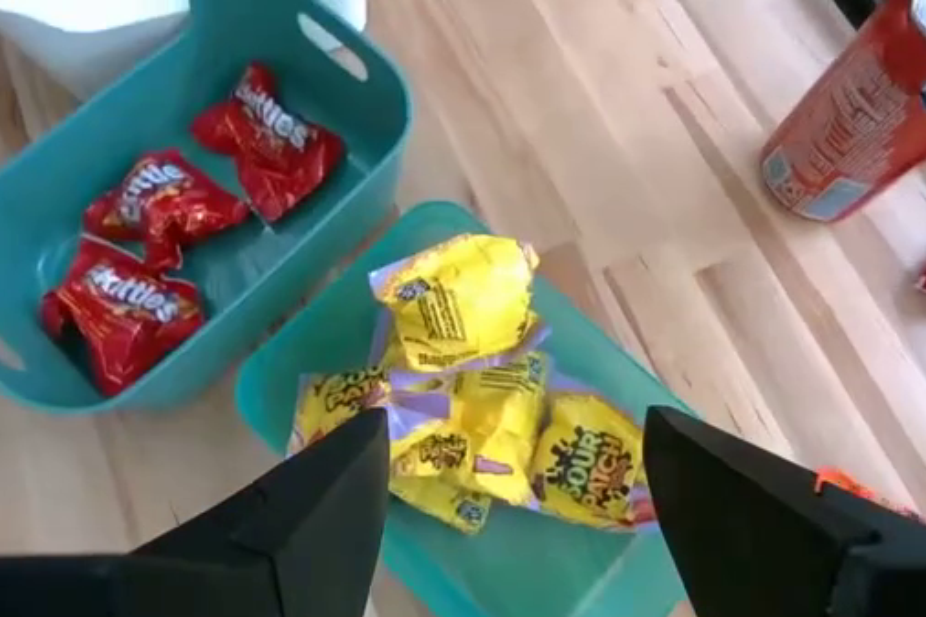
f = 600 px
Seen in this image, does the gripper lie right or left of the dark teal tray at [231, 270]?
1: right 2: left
1: right
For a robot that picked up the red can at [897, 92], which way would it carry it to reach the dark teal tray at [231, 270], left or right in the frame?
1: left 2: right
1: left
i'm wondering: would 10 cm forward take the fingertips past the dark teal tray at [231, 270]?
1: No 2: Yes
1: No
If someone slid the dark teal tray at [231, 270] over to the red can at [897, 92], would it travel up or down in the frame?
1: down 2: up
2: up
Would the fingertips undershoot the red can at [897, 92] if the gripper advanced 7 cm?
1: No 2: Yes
2: Yes
